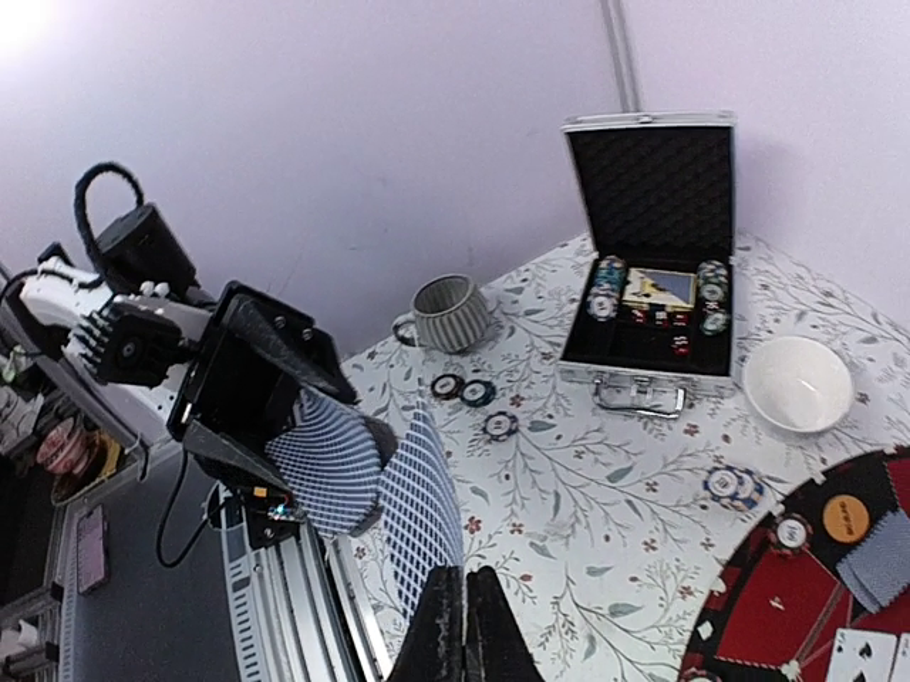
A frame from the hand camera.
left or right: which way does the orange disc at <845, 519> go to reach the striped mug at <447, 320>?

Left.

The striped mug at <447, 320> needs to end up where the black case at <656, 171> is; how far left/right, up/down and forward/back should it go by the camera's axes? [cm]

Right 25.2 cm, up 17.8 cm, back 8.7 cm.

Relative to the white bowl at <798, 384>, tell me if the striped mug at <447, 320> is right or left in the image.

Left.

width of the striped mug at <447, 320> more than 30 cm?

No.

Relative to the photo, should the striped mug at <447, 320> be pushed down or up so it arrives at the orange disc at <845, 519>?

Down.

